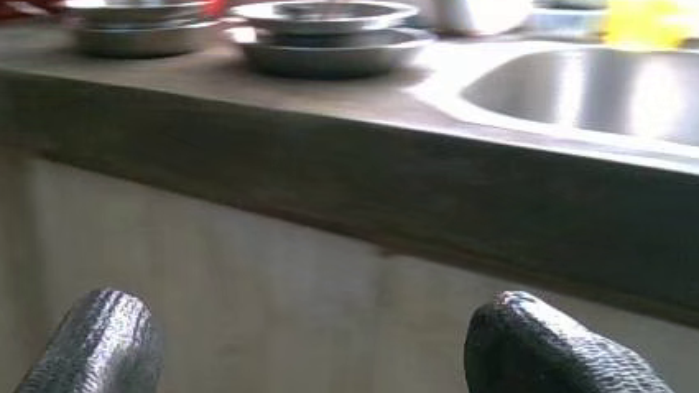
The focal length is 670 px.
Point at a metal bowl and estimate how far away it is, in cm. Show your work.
Pixel: (97, 10)
Opposite edges: (66, 11), (203, 11)
Apparent size = 203 - 66 = 137 px
Actual size ≈ 13.6 cm
Distance from the camera = focal length * actual size / apparent size = 670 * 13.6 / 137 = 66.5 cm
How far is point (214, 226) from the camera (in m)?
0.558
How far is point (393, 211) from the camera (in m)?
0.439
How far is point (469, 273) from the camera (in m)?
0.439
